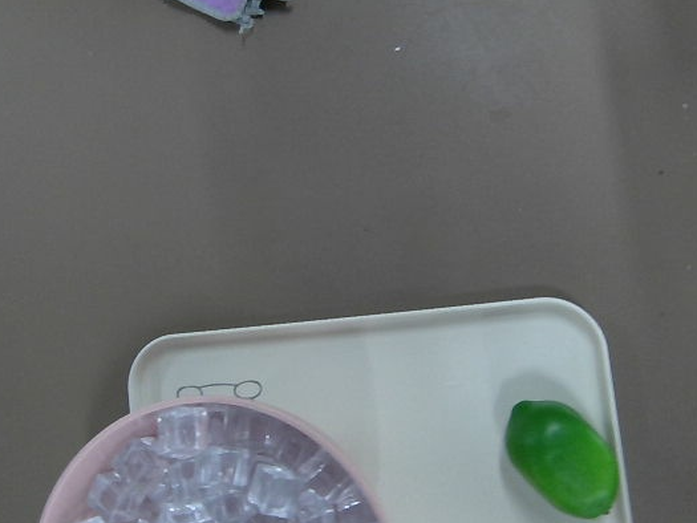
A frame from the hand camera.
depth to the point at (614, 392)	14.6 in.
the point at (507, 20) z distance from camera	15.8 in.
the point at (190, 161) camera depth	17.0 in.
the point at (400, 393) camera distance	15.4 in.
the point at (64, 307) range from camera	17.3 in.
